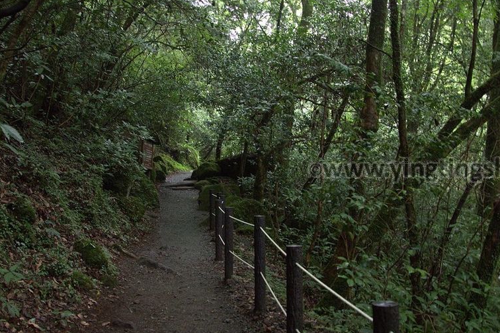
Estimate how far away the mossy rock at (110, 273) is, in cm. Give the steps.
Endpoints: (110, 263), (110, 286)
Physical span ≈ 35.6 cm
Span in pixels = 286 - 263 = 23 px
Focal length ≈ 430 px
Distance = focal length × physical span / span in pixels = 430 × 35.6 / 23 = 665.6 cm
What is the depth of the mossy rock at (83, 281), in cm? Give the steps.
Endpoints: (70, 280), (93, 280)
Physical span ≈ 31.6 cm
Span in pixels = 93 - 70 = 23 px
Distance = focal length × physical span / span in pixels = 430 × 31.6 / 23 = 590.8 cm
